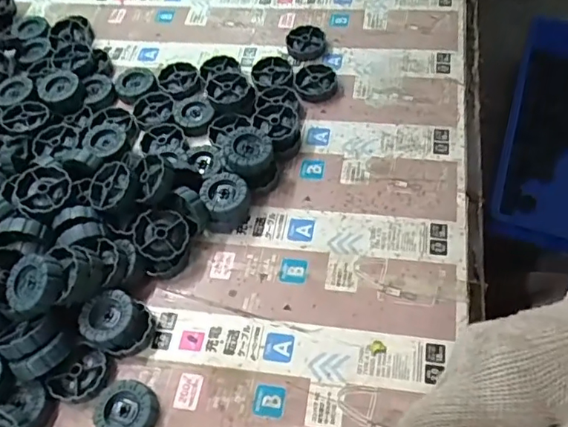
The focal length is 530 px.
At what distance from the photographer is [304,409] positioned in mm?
344

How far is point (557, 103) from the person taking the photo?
1.169 m

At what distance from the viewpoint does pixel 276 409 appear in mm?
347

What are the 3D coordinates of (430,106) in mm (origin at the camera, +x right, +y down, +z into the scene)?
(129, -94, 461)

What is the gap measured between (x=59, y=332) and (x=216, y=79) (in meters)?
0.251

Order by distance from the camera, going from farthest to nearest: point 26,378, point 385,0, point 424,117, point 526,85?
point 526,85
point 385,0
point 424,117
point 26,378

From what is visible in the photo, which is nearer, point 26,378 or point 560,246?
point 26,378

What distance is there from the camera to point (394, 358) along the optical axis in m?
0.354

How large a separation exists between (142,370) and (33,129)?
0.795 feet

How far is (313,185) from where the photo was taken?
440 mm

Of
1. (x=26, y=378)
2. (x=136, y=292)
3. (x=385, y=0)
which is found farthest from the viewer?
(x=385, y=0)

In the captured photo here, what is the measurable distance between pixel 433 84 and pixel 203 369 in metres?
0.311

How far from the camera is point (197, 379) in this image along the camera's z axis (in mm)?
365

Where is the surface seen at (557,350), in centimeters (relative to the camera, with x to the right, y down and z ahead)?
(11.3, 5.7, 21.4)

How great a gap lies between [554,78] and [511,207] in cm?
29.8

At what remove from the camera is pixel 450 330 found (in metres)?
0.359

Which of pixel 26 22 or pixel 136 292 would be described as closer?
pixel 136 292

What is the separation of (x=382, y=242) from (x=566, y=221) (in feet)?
2.443

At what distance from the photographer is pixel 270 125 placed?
448 mm

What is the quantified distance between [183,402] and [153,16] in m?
0.411

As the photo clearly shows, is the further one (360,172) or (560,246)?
(560,246)

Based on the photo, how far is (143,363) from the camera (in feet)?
1.236

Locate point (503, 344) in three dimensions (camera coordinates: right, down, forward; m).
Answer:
(0.093, 0.056, 0.221)
